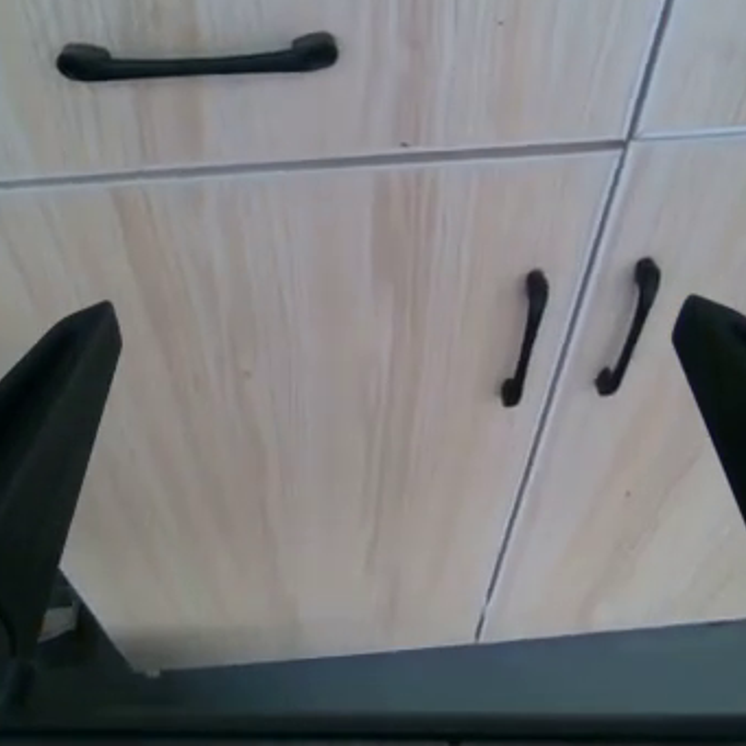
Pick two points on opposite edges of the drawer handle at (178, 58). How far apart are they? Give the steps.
Physical size ≈ 13.2 cm
Edges: (55, 65), (337, 50)
Apparent size = √((337 - 55)² + (65 - 50)²) = 282 px
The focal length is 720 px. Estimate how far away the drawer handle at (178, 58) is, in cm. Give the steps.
Depth = focal length · physical size / apparent size = 720 · 13.2 / 282 = 33.7 cm
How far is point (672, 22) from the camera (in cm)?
35.9
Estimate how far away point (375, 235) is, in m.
0.444
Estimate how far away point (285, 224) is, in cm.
42.8
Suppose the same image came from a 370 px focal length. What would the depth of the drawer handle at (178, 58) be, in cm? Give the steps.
Depth = focal length · physical size / apparent size = 370 · 13.2 / 282 = 17.3 cm
